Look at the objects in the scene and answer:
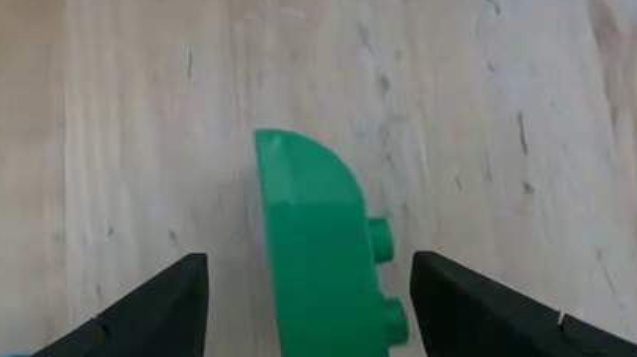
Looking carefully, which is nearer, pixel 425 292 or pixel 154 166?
pixel 425 292

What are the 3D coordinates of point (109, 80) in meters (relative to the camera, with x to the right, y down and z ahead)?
(-0.056, -0.026, 0.131)

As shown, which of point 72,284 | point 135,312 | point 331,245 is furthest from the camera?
point 72,284

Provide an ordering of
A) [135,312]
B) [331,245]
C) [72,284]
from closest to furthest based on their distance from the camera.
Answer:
1. [135,312]
2. [331,245]
3. [72,284]

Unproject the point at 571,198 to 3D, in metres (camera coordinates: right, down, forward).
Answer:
(0.061, 0.005, 0.132)

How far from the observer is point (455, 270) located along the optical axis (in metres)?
0.097

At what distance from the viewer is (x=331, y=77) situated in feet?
0.440

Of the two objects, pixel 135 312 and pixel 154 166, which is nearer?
pixel 135 312

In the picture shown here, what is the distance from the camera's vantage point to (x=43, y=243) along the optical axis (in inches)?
4.85

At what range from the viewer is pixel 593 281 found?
12.9cm

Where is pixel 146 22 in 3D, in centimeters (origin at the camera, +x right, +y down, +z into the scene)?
(-4.7, -4.3, 13.4)

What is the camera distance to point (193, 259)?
0.099 metres

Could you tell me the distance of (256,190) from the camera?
0.421ft

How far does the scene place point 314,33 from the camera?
0.136 m

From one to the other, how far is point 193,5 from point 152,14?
11 millimetres

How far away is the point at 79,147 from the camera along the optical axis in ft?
0.419

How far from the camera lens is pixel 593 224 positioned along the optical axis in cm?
13.1

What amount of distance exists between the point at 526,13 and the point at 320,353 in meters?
0.103

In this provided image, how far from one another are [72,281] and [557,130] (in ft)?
0.420

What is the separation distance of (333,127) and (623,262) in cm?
7.7

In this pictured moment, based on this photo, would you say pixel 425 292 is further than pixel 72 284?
No

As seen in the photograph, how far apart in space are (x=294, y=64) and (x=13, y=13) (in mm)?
80

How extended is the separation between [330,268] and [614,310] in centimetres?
7.5
